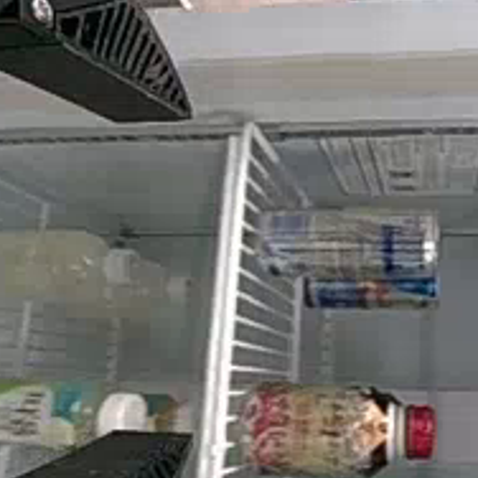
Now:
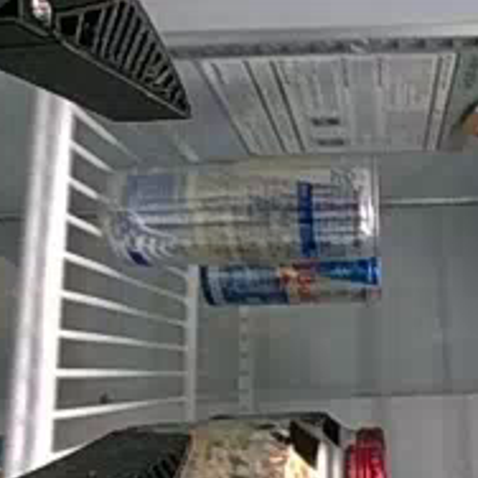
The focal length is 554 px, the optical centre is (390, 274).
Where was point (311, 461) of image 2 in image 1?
[383, 411]
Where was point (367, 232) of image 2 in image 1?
[429, 259]
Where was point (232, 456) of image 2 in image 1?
[333, 403]
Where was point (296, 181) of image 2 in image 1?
[381, 224]
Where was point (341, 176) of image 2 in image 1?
[412, 221]
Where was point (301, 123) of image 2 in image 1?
[383, 175]
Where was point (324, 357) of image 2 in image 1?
[390, 355]
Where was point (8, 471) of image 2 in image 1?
[207, 396]
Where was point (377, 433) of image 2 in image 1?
[430, 411]
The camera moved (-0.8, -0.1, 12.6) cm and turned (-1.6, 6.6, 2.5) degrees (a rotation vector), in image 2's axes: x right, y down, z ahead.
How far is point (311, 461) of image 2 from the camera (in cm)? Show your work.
In image 1: (383, 411)
Lens distortion: small
Without the rotation = (383, 411) rotated by (1.6, -6.6, -2.5) degrees = (325, 397)
Disparity in y = 397 - 461 = -64 px
Pixels from centre = 397 - 274 = 123 px
Depth = (focal length * move down - pixels from centre * move ahead) / disparity = (554 * (-0.1) - 123 * 12.6) / (-64) = (-55.4 - 1549.8) / (-64) = -1605.2 / (-64) = 25.1 cm
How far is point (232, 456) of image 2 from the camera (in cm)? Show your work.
In image 1: (333, 403)
Lens distortion: small
Without the rotation = (333, 403) rotated by (1.6, -6.6, -2.5) degrees = (273, 393)
Disparity in y = 393 - 456 = -63 px
Pixels from centre = 393 - 274 = 119 px
Depth = (focal length * move down - pixels from centre * move ahead) / disparity = (554 * (-0.1) - 119 * 12.6) / (-63) = (-55.4 - 1499.4) / (-63) = -1554.8 / (-63) = 24.7 cm
